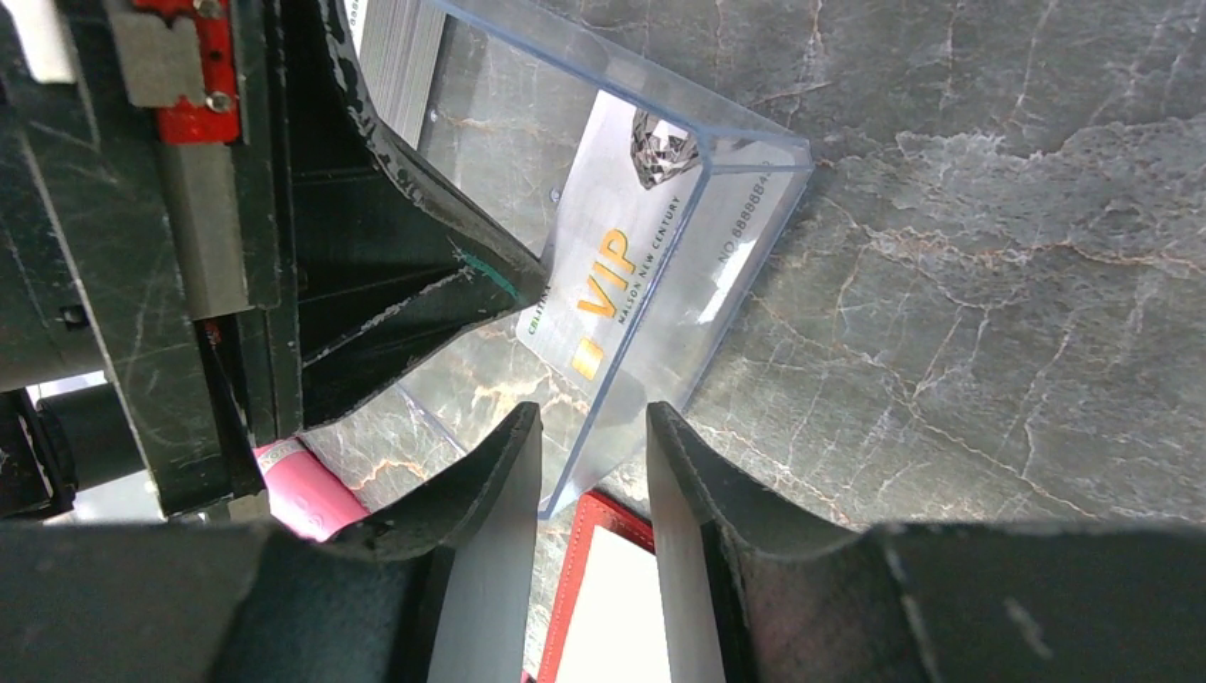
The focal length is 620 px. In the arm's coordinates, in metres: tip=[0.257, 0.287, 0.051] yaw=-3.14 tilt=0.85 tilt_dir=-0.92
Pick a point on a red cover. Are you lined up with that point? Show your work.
Red cover: at (600, 512)
Spot straight below the gripper: (678, 372)
Gap right in the picture ≈ -0.026 m
Gap up in the picture ≈ -0.054 m
Picture right, in the arm's axes = (cos(yaw), sin(yaw)) = (cos(-3.14), sin(-3.14)) = (-1.000, -0.002)
Picture up, in the arm's axes = (-sin(yaw), cos(yaw)) = (0.002, -1.000)
Move = gap right · picture right + gap up · picture up = -0.026 · (-1.000, -0.002) + (-0.054) · (0.002, -1.000) = (0.026, 0.054) m
New position = tip + move = (0.257, 0.287) + (0.026, 0.054) = (0.283, 0.341) m
Length of the move = √(0.026² + 0.054²) = 0.060 m
Lined up (within 0.02 m)? 0.060 ≥ 0.02, so no
